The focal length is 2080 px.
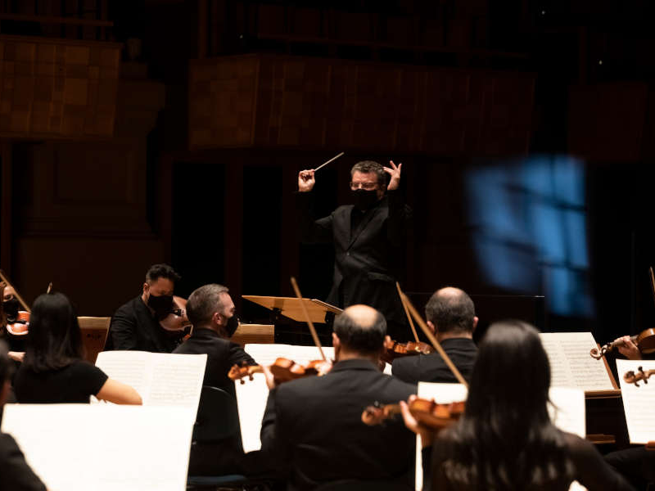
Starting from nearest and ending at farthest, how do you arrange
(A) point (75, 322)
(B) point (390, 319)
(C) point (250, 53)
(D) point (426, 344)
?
(A) point (75, 322), (D) point (426, 344), (B) point (390, 319), (C) point (250, 53)

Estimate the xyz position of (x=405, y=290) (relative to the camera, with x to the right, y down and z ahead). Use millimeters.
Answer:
(698, 406, 18566)

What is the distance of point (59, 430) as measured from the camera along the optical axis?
21.2 ft

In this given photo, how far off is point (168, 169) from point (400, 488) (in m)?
12.2

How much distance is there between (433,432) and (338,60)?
1098 cm

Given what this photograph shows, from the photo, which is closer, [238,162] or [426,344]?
[426,344]

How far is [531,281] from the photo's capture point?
19.2m

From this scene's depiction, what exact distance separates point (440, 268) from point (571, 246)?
1.28 metres

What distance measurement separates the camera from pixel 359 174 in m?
11.4

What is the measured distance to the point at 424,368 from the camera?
24.4ft

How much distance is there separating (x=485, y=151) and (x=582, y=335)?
7161 mm

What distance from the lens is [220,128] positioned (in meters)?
16.3

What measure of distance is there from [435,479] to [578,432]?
1.82 metres

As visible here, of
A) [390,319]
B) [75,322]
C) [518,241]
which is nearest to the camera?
[75,322]

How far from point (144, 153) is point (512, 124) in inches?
122

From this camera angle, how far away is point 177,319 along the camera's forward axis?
11.8 metres

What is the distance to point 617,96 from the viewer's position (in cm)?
1761

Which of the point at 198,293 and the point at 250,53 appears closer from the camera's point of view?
the point at 198,293

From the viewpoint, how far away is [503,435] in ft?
15.7

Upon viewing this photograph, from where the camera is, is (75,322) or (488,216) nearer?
(75,322)

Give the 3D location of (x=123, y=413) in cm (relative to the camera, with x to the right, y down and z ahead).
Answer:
(-64, 53, 654)

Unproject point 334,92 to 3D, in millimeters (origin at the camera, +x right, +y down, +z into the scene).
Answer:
(55, -1210, 16391)

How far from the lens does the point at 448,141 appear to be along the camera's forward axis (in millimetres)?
17177
